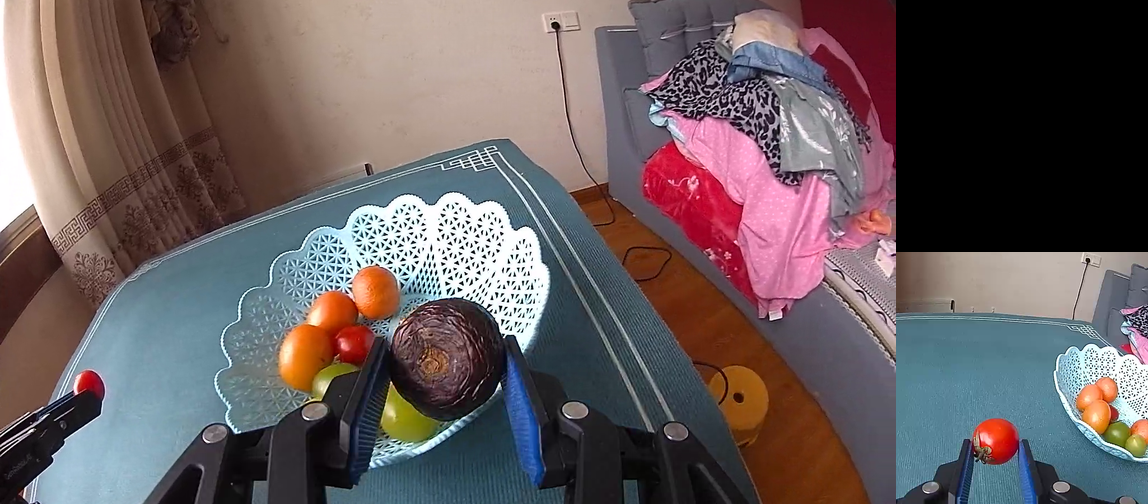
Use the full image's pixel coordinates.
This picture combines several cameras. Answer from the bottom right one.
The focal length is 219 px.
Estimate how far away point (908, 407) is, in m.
0.257
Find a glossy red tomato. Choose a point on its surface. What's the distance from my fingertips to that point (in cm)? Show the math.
Where the fingertips would meet: at (993, 449), depth: about 13.1 cm
Glossy red tomato: at (996, 442), depth: about 11.7 cm
Forward = object depth - fingertip depth = 11.7 - 13.1 = -1.4 cm
Right of the fingertips: about 0.2 cm
Down from the fingertips: about -0.8 cm
Straight-line distance = sqrt(forward^2 + right^2 + down^2) = sqrt((-1.4)^2 + 0.2^2 + (-0.8)^2) = 1.6 cm
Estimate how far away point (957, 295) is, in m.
1.325
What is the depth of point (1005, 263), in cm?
124.6
